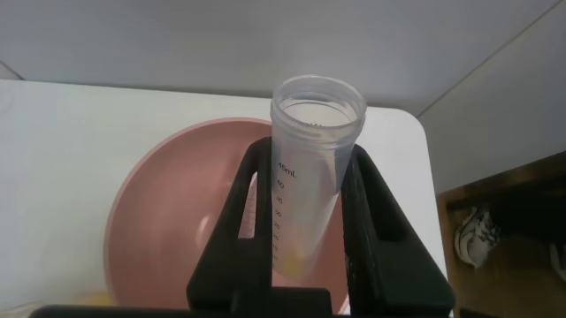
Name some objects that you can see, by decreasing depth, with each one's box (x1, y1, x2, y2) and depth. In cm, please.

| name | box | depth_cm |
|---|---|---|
| white sneaker | [454, 205, 501, 268] | 95.8 |
| pink bowl | [104, 118, 347, 313] | 20.1 |

